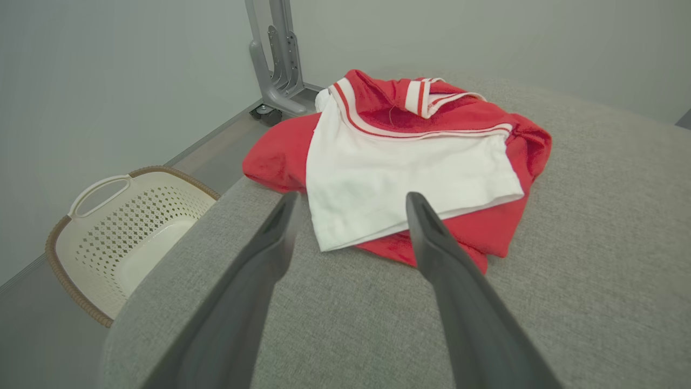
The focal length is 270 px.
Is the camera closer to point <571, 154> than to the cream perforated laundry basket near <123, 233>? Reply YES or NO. YES
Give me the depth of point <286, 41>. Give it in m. 0.843 m
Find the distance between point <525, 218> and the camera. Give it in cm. 18.5 cm
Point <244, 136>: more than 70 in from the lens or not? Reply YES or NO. NO
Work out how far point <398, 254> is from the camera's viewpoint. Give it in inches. 6.5 in
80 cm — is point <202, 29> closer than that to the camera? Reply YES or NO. YES
